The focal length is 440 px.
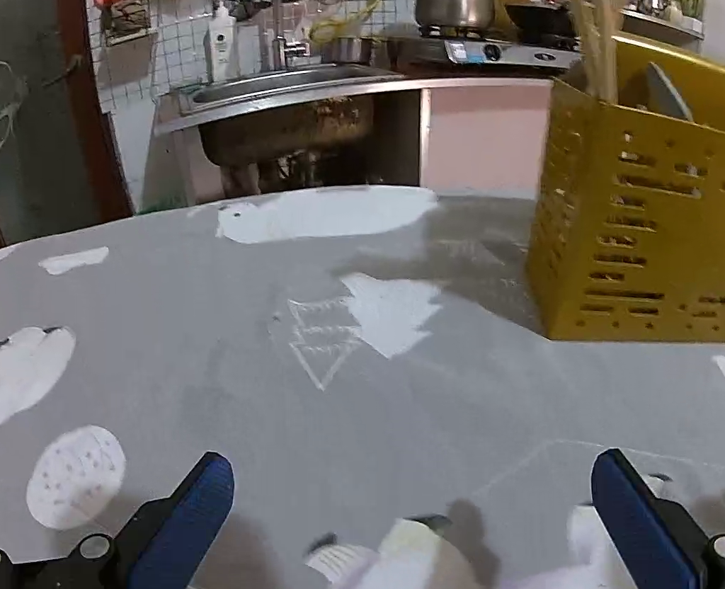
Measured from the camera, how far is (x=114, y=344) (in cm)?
23.5

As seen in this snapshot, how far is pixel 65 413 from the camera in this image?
0.628 feet

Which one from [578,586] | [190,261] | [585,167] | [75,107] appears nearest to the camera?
[578,586]

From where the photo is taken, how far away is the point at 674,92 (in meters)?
0.172

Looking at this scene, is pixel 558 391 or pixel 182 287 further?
pixel 182 287

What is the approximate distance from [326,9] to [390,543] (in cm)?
149.8

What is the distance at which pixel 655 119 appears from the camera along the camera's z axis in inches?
5.67

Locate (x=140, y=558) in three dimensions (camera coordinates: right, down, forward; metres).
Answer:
(-0.043, 0.047, 0.063)

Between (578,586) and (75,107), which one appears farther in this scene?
(75,107)

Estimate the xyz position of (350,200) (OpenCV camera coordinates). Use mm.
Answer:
(-11, -78, 359)

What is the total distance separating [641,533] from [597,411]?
120 mm

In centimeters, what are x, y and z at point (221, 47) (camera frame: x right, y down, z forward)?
(-44.5, -75.8, 114.1)

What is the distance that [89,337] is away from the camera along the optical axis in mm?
241

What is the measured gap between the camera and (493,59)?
3.404ft

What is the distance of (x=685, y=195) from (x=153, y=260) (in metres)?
0.343

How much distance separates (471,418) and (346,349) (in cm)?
7.2

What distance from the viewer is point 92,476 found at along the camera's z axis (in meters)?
0.161

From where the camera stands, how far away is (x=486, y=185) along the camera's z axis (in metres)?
1.276

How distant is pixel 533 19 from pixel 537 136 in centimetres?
43.6

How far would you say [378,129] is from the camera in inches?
47.12

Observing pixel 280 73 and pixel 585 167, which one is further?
pixel 280 73

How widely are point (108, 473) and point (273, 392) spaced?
3.56 inches

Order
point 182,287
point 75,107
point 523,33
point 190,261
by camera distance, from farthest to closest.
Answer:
1. point 523,33
2. point 75,107
3. point 190,261
4. point 182,287
